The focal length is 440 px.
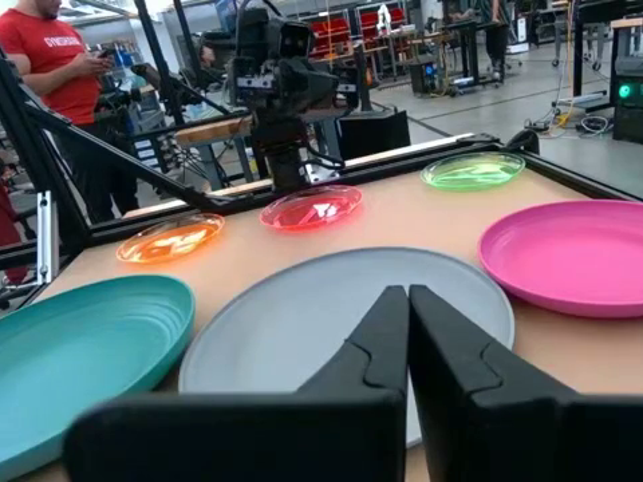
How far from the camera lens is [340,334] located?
1.211 feet

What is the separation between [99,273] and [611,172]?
2995 millimetres

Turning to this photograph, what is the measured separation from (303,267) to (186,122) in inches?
83.97

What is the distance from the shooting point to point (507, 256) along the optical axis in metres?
0.42

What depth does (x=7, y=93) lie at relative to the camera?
2.253 feet

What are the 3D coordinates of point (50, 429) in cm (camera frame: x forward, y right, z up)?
(35.9, -21.2, -14.8)

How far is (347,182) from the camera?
0.77 metres

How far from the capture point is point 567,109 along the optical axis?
3761 millimetres

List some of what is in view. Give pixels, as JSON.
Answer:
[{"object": "grey plate", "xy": [336, 336]}]

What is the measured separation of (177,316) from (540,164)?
55.3cm

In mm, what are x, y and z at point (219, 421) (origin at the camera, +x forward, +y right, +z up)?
(35, -8, -14)

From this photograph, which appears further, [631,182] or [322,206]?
[631,182]

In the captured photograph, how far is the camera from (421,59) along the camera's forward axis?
5030 millimetres

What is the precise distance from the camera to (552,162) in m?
0.63

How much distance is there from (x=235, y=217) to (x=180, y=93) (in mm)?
1897

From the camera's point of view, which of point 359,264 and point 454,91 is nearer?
point 359,264

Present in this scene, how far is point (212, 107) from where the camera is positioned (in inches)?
92.47

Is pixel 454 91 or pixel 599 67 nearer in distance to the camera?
pixel 599 67
